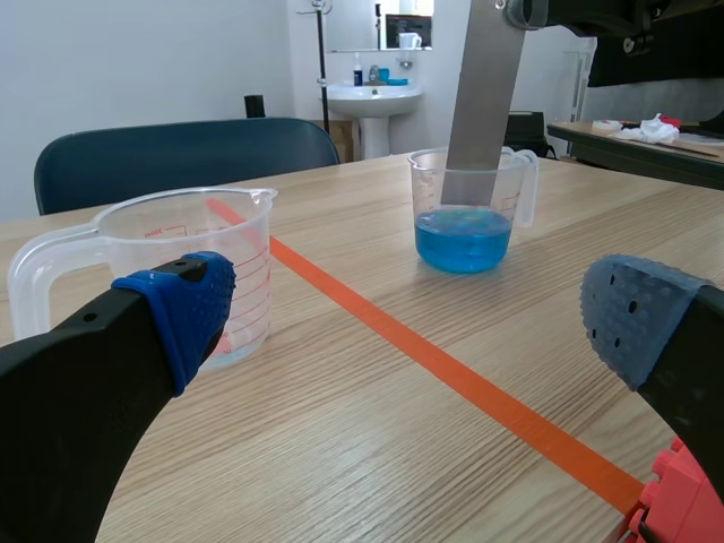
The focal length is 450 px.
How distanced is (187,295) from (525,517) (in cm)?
15.3

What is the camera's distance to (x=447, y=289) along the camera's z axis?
341 millimetres

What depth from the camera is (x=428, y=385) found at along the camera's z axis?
24.1cm

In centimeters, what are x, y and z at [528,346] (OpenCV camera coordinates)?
(10.0, 4.1, 27.1)

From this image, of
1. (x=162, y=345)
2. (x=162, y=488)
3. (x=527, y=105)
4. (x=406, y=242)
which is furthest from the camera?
(x=527, y=105)

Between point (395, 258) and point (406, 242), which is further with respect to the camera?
point (406, 242)

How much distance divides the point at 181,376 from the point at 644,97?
1.57m

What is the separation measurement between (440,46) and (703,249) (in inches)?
95.75

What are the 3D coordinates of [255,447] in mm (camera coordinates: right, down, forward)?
(-51, 77, 204)

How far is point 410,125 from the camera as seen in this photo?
2.64m

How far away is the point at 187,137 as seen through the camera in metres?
0.69

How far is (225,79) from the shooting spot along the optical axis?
2255 millimetres

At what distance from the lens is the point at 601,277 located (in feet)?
0.32

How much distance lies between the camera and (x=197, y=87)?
2159mm

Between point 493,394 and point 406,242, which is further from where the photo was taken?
point 406,242

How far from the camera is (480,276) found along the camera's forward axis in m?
0.36

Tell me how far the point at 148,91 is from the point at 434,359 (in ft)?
7.27

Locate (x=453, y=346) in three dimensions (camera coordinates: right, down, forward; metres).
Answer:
(0.054, 0.041, 0.274)

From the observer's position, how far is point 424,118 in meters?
2.62

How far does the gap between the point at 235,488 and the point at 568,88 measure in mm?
3089

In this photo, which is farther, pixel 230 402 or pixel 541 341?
pixel 541 341

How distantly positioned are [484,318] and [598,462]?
0.12m

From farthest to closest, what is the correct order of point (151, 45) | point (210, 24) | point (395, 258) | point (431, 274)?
1. point (210, 24)
2. point (151, 45)
3. point (395, 258)
4. point (431, 274)
